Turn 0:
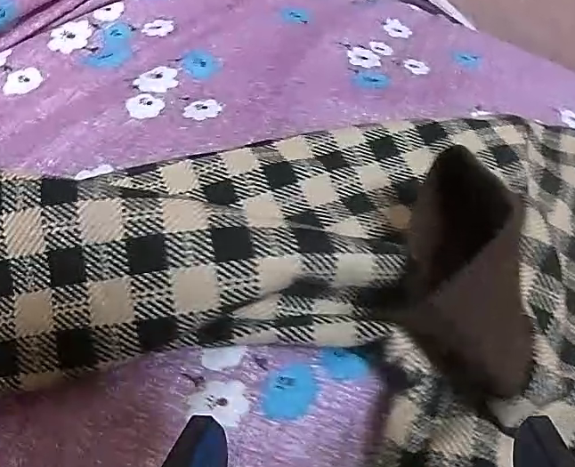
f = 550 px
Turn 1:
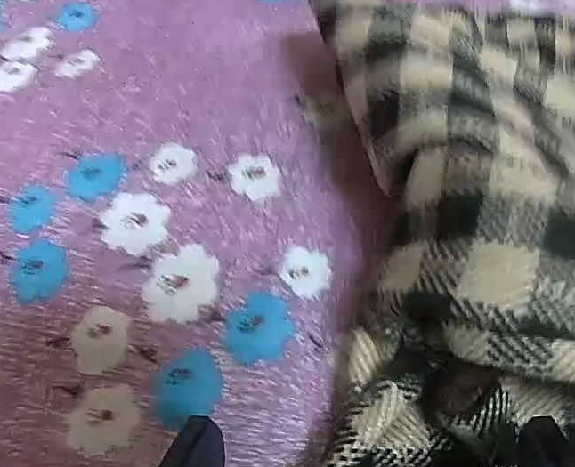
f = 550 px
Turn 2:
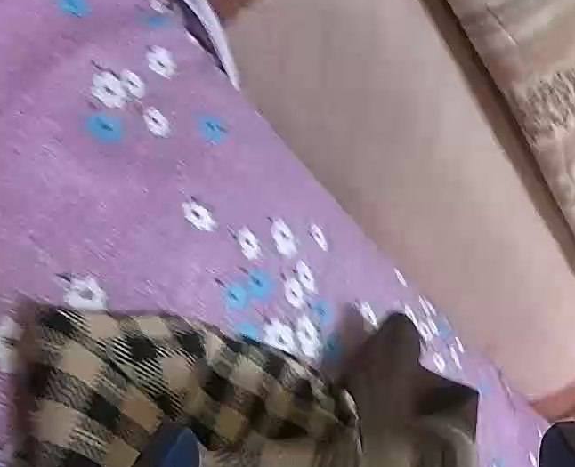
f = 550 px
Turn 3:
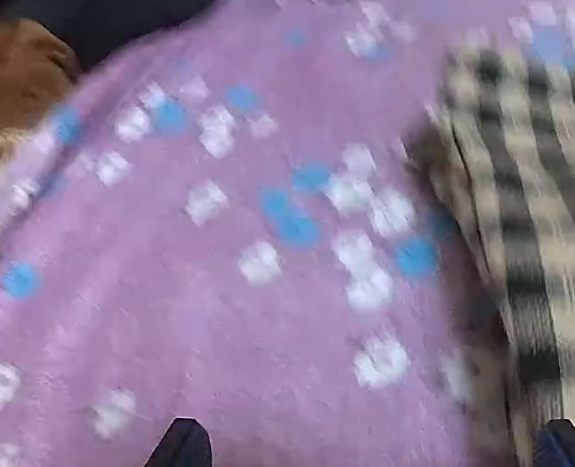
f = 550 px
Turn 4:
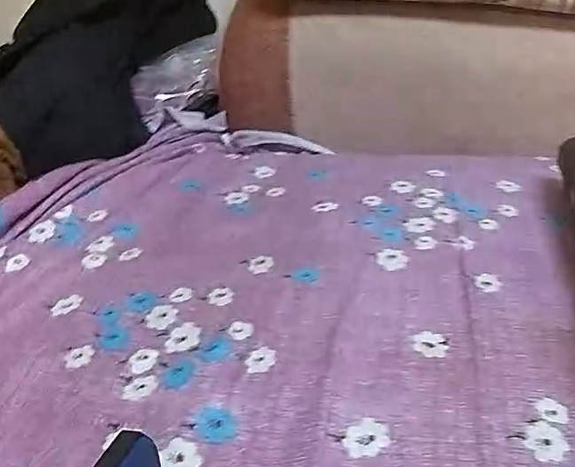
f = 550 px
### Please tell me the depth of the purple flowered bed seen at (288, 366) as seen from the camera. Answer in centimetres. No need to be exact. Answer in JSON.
{"estimate_cm": 33}

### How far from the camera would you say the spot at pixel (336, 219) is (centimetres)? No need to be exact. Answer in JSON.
{"estimate_cm": 49}

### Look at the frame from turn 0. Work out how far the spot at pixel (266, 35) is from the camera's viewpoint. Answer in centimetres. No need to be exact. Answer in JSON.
{"estimate_cm": 36}

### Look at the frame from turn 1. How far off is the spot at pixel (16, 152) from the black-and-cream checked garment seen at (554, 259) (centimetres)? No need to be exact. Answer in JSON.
{"estimate_cm": 20}

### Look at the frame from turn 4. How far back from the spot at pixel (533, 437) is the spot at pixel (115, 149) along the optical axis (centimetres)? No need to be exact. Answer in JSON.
{"estimate_cm": 39}

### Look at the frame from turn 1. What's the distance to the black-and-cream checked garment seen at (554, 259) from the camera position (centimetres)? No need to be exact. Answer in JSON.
{"estimate_cm": 11}

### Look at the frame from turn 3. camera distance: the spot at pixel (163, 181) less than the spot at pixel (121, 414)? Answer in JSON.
{"estimate": false}

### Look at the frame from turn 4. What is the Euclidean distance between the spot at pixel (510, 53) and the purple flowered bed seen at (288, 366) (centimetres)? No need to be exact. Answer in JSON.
{"estimate_cm": 49}

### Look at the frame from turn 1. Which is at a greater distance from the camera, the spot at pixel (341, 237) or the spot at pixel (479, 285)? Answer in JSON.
{"estimate": "spot at pixel (341, 237)"}

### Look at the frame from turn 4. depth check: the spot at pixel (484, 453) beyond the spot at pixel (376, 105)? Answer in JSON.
{"estimate": false}

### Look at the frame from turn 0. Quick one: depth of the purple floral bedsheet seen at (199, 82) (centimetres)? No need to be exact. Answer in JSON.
{"estimate_cm": 31}

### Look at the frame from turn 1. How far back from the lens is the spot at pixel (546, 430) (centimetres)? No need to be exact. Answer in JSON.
{"estimate_cm": 10}

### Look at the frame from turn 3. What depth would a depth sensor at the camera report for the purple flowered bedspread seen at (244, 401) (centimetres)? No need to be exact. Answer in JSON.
{"estimate_cm": 22}

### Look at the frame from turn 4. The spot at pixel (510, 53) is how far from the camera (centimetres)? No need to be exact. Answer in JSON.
{"estimate_cm": 61}

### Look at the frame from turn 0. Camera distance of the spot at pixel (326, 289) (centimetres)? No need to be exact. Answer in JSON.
{"estimate_cm": 20}

